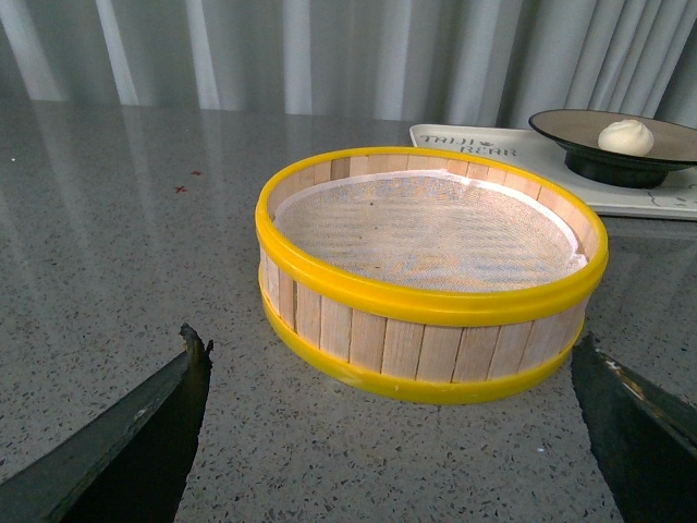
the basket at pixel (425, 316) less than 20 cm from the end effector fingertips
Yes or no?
yes
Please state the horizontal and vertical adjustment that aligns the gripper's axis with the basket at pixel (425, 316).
right: 2.6 cm / down: 4.7 cm
